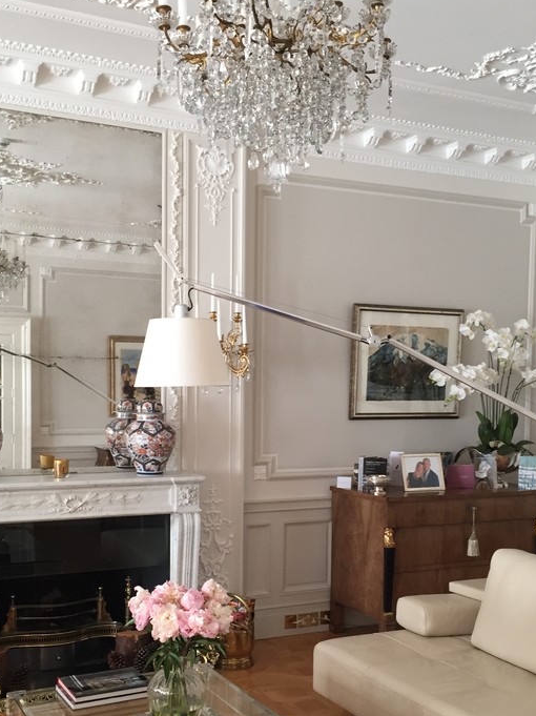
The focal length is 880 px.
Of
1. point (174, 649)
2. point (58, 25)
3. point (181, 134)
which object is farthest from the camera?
point (181, 134)

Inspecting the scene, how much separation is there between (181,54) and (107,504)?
7.47ft

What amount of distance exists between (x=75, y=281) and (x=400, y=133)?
2.22 metres

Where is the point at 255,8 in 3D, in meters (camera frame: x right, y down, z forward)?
(-0.04, -1.02, 2.68)

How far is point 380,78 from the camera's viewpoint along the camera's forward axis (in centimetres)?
295

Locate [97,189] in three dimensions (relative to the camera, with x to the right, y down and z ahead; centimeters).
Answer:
(-89, -87, 466)

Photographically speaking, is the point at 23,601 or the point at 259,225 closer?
the point at 23,601

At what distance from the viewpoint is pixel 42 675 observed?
4212 millimetres

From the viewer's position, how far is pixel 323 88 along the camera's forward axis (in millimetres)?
2863

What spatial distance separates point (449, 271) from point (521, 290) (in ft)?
2.04

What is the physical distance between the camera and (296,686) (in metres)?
4.28

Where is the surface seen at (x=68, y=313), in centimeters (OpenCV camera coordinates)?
(-101, -22, 451)

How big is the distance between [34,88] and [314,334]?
80.4 inches

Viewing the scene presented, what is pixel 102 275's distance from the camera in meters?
4.61

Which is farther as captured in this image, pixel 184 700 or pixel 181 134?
pixel 181 134

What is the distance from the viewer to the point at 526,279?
19.9ft

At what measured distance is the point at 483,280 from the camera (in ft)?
19.4

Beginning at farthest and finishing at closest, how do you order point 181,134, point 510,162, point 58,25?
1. point 510,162
2. point 181,134
3. point 58,25

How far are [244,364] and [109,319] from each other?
76cm

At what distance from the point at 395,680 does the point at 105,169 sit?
2.97m

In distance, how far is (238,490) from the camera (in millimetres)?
4917

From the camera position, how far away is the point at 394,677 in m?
3.16
